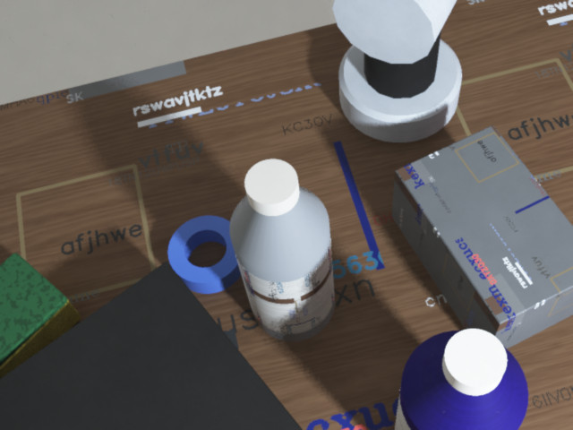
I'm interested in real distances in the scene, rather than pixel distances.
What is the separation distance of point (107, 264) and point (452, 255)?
266 mm

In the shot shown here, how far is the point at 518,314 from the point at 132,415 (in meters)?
0.253

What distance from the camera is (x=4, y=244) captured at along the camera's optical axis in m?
0.639

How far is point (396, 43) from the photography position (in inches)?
22.09

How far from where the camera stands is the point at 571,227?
0.530 meters

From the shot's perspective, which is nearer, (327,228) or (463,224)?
(327,228)

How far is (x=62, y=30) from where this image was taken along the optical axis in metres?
1.985

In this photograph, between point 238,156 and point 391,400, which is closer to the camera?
point 391,400

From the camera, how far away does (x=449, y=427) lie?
1.357ft

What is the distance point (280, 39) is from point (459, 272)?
30.0cm

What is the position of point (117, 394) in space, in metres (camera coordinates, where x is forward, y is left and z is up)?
(0.517, 0.109, -0.116)

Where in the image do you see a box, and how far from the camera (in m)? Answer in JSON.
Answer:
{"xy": [488, 236], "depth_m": 0.532}

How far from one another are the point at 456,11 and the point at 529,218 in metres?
0.263

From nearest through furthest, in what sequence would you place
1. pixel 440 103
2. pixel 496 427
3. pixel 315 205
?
pixel 496 427 < pixel 315 205 < pixel 440 103

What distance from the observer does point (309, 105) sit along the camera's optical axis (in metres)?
0.683

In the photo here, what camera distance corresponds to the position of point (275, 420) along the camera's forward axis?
0.501m

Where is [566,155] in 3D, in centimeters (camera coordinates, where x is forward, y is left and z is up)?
(63.8, -22.3, 4.8)

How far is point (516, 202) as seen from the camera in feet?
1.783
